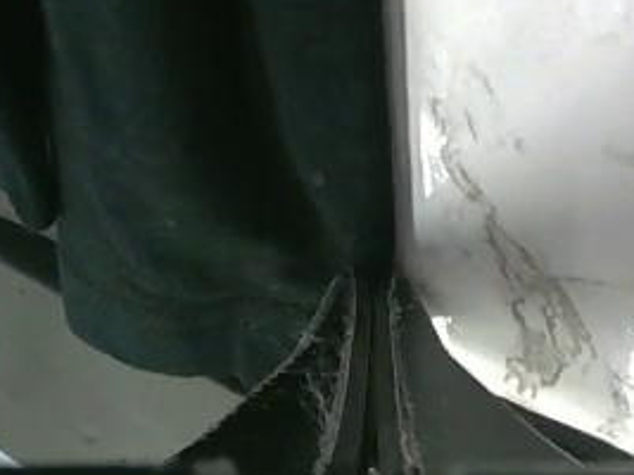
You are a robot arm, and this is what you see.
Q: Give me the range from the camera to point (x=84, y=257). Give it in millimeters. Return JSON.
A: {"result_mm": 192}
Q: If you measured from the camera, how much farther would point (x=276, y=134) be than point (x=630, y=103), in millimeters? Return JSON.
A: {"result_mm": 42}
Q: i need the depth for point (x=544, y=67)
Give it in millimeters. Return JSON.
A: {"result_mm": 107}
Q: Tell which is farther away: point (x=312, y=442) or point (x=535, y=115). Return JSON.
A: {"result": "point (x=535, y=115)"}
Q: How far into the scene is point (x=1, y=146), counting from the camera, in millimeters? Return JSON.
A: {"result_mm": 184}
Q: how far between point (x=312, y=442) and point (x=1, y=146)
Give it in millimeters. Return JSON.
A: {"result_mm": 123}
